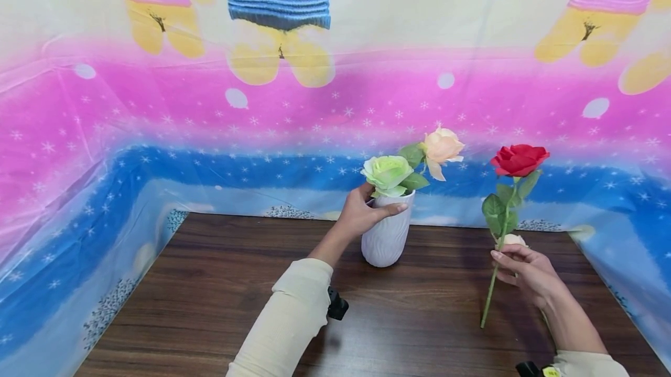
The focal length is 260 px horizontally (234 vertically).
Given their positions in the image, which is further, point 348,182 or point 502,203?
point 348,182

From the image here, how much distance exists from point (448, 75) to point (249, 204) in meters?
0.537

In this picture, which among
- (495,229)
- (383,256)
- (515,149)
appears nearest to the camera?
(515,149)

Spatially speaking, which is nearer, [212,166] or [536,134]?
[536,134]

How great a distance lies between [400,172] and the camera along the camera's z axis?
1.327 ft

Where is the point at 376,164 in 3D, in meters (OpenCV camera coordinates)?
(0.056, -0.044, 0.408)

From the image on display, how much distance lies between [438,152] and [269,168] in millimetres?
355

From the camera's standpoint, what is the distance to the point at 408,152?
428mm

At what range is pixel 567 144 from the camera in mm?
513

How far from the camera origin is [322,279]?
0.357 m

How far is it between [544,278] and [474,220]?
26.9cm

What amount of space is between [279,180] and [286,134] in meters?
0.144

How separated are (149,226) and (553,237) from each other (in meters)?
1.000

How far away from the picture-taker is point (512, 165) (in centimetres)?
41.7

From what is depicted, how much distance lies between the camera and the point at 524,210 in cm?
64.3

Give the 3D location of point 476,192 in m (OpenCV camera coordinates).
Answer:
(0.319, 0.007, 0.614)

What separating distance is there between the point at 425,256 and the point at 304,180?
0.351 metres

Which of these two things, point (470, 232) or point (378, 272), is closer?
point (378, 272)

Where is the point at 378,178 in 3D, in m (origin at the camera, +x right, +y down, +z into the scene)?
(0.058, -0.020, 0.399)

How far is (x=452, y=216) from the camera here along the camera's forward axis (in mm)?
668

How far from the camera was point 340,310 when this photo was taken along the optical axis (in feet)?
1.278

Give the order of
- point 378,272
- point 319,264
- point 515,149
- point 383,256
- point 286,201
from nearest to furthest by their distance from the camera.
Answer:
1. point 319,264
2. point 515,149
3. point 383,256
4. point 378,272
5. point 286,201

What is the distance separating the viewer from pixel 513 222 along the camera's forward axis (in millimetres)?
459
